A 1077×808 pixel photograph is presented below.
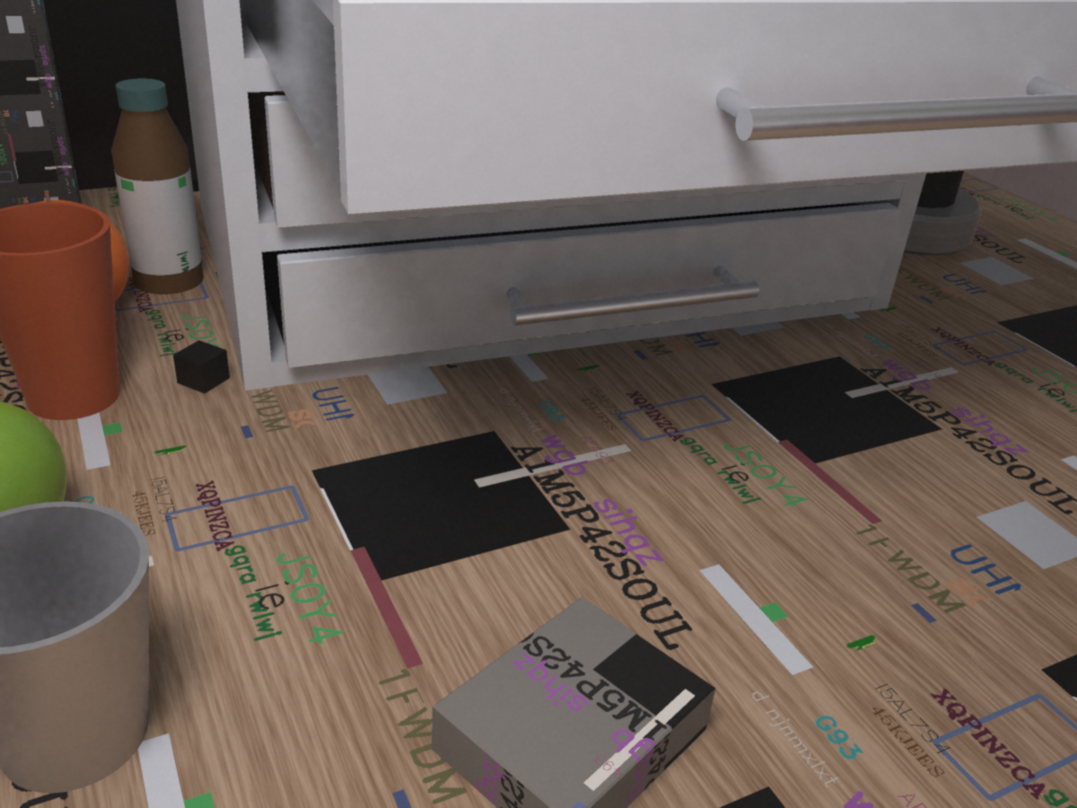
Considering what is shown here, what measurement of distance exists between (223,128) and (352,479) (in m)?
0.195

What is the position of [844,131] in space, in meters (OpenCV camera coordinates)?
(0.107, -0.095, 0.345)

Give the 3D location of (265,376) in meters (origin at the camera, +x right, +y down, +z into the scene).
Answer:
(-0.165, -0.017, 0.598)

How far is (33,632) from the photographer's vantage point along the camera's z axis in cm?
38.4

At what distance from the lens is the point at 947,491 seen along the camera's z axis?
0.559m

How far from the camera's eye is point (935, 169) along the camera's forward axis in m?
0.415

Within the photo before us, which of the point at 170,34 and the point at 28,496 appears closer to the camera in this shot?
the point at 28,496

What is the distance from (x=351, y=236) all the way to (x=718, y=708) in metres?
0.329

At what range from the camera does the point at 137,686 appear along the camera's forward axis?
1.188 ft

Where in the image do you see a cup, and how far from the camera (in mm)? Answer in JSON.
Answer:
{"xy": [59, 308], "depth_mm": 518}

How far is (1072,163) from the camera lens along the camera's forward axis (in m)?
2.929

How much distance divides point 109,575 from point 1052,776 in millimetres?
382

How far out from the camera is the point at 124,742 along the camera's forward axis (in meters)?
0.367

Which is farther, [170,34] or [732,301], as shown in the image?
[170,34]

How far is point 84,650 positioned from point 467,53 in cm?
23.1

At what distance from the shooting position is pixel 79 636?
318mm

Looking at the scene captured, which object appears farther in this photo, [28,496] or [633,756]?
[28,496]

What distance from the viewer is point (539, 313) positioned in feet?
1.932
